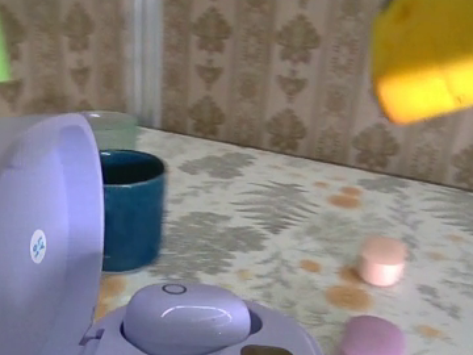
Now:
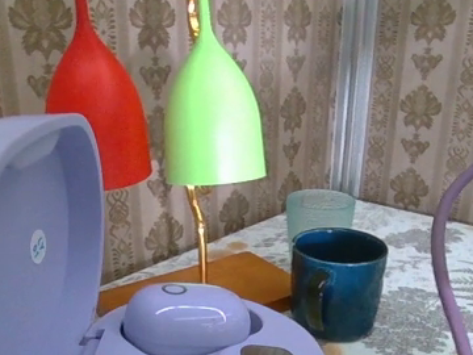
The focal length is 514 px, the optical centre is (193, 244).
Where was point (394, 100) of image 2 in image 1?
[186, 23]
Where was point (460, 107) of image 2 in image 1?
[248, 31]
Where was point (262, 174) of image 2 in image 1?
[2, 77]
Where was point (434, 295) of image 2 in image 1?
[223, 217]
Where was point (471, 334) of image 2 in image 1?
[256, 252]
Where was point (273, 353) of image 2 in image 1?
on the gripper
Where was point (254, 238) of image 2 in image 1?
hidden
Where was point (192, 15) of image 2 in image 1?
out of view
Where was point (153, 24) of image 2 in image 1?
out of view
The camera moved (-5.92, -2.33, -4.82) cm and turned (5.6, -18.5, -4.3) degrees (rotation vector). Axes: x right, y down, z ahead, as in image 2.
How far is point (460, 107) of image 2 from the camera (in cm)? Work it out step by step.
Same point in image 1: (248, 31)
Lens distortion: small
Corrected for the turn = (248, 31) rotated by (-5.6, 18.5, 4.3) degrees = (439, 82)
Shift in y = 82 − 107 = -25 px
Pixels from centre = 82 − 244 = -162 px
Depth = (focal length × move down − pixels from centre × move ahead) ÷ shift = (514 × (-2.33) − (-162) × (-4.82)) ÷ (-25) = (-1197.62 − 780.84) ÷ (-25) = -1978.46 ÷ (-25) = 79.1 cm
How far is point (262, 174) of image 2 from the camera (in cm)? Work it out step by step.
Same point in image 1: (2, 77)
Lens distortion: small
Corrected for the turn = (2, 77) rotated by (-5.6, 18.5, 4.3) degrees = (189, 133)
Shift in x = 189 − 262 = -73 px
Pixels from centre = 189 − 193 = -4 px
Depth = (focal length × move right − pixels from centre × move ahead) ÷ shift = (514 × (-5.92) − (-4) × (-4.82)) ÷ (-73) = (-3042.88 − 19.28) ÷ (-73) = -3062.16 ÷ (-73) = 41.9 cm
